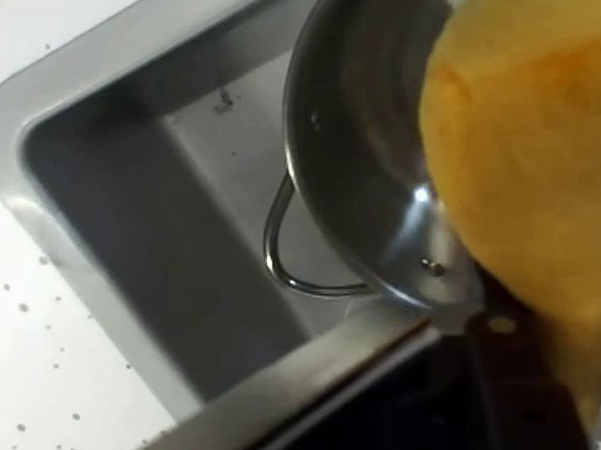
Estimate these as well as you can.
Question: Is it more than 20 centimetres from the camera to the spot at x=386, y=367?
Answer: No.

Question: Is the sink at x=122, y=202 in excess of 50 centimetres from the lens?
Answer: No.

Question: How far away from the viewer does the pot at x=374, y=58 sit? Round it.
Answer: It's roughly 25 centimetres from the lens.

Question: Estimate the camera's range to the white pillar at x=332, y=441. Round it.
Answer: I can't tell, because I don't see any white pillar.

